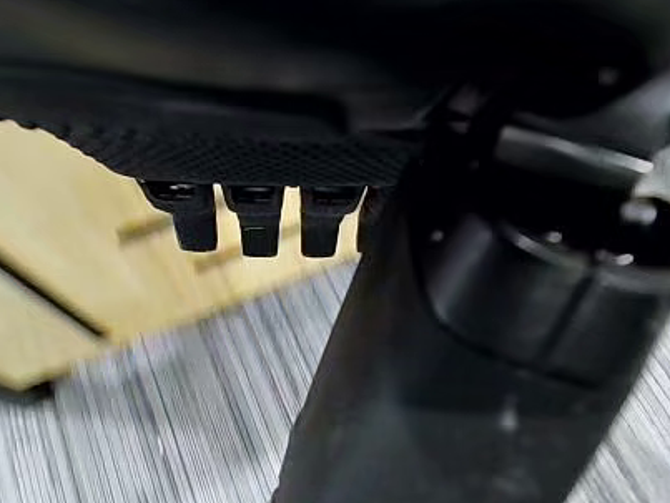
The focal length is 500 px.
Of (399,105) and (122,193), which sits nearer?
(399,105)

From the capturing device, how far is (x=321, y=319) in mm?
669

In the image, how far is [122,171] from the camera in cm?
8.6

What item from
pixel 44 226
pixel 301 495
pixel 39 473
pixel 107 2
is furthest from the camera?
pixel 39 473

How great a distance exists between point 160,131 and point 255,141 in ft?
0.04

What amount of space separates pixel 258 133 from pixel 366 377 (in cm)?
3.4

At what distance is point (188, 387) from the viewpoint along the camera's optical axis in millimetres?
625

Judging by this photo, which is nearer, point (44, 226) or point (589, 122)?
point (589, 122)

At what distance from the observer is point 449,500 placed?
0.201 ft

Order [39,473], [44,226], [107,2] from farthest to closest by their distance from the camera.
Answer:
[39,473]
[44,226]
[107,2]

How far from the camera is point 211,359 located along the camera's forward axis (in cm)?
64.2

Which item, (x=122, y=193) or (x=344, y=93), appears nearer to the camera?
(x=344, y=93)

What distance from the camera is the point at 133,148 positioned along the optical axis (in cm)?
7.6

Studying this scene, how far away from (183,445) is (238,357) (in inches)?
5.07

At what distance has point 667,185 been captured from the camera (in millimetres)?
781

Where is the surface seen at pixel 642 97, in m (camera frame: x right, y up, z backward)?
(0.031, 0.015, -0.055)

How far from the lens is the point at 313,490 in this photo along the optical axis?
0.231ft

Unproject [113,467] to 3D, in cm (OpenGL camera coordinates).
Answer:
(-27.1, -26.6, -57.8)

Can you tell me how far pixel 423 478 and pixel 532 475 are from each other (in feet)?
0.04

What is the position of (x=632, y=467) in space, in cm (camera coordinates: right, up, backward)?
(35.1, -25.7, -59.2)

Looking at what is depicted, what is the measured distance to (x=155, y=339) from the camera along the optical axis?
0.65m

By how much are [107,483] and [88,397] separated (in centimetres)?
11.2

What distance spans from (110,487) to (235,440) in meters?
0.16
